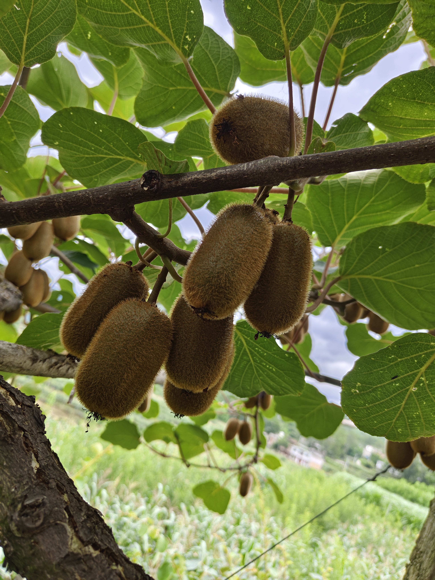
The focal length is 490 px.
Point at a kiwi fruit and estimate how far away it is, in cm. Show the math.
Location: (228, 261)
Endpoints: (200, 315), (256, 207)
Size in the image = √((256 − 200)² + (315 − 207)²) = 122 px
True size ≈ 6.3 cm
Depth = focal length × true size ÷ size in the image = 490 × 6.3 ÷ 122 = 25.3 cm
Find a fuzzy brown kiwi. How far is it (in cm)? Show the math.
Location: (123, 359)
Endpoints: (94, 412), (152, 304)
Size in the image = √((152 − 94)² + (412 − 304)²) = 123 px
True size ≈ 6.6 cm
Depth = focal length × true size ÷ size in the image = 490 × 6.6 ÷ 123 = 26.3 cm
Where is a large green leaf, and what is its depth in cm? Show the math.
Location: (360, 204)
Endpoints: (312, 217), (423, 188)
Size in the image = √((423 − 312)² + (217 − 188)²) = 115 px
True size ≈ 10.2 cm
Depth = focal length × true size ÷ size in the image = 490 × 10.2 ÷ 115 = 43.5 cm
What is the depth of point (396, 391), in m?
0.358
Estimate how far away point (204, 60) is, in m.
0.371
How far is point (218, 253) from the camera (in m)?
0.253
